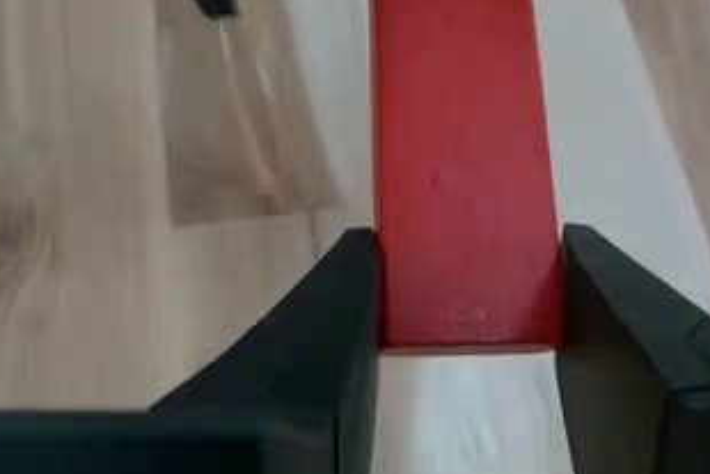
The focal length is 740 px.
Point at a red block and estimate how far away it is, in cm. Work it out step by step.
Position in the image: (466, 188)
Edge pixels: (373, 115), (540, 106)
Size in pixels = sqrt((540 - 373)^2 + (115 - 106)^2) = 167 px
Real size: about 2.4 cm
Distance from the camera = focal length * real size / size in pixels = 740 * 2.4 / 167 = 10.6 cm
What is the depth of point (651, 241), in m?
0.187
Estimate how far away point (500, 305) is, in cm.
9.5
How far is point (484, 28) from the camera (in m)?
0.111
